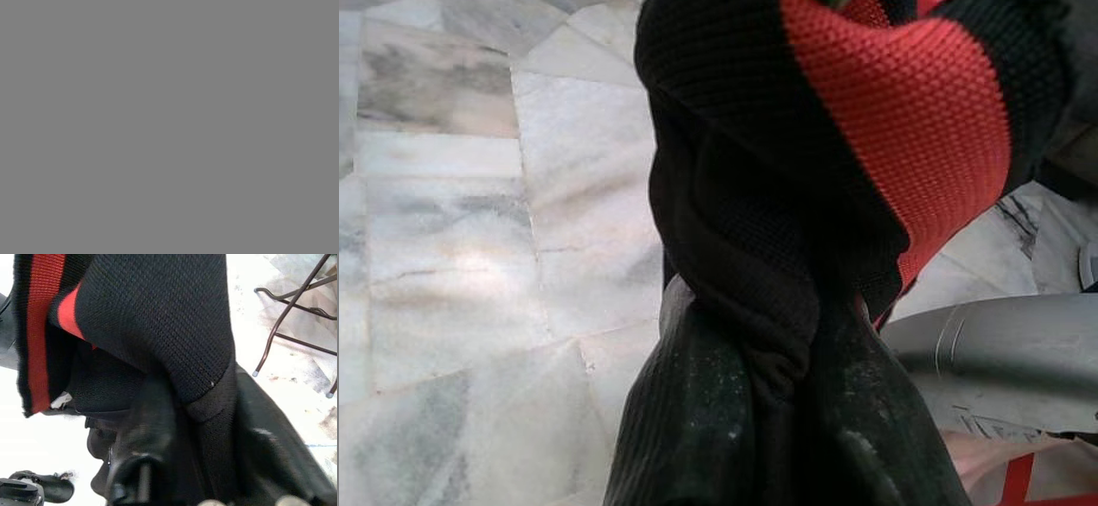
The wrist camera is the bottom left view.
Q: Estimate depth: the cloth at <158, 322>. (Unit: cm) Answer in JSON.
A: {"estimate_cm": 6.0}
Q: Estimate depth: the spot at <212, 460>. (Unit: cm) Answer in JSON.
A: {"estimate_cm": 6.6}
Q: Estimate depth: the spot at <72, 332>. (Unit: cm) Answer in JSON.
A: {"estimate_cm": 8.8}
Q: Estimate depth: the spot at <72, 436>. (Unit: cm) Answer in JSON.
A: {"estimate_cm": 73.2}
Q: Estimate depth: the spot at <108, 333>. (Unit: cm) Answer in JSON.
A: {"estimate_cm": 7.1}
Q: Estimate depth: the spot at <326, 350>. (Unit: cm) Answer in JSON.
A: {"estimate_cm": 101.2}
